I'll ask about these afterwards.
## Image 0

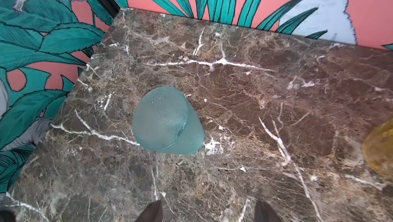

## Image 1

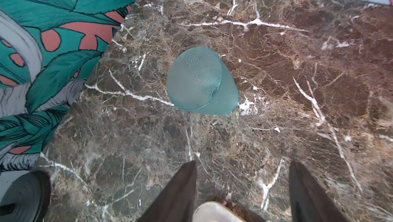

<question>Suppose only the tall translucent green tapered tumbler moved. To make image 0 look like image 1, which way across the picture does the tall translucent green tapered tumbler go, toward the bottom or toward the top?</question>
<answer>Toward the top</answer>
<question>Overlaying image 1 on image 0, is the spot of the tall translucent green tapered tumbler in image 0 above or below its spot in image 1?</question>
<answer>Below</answer>
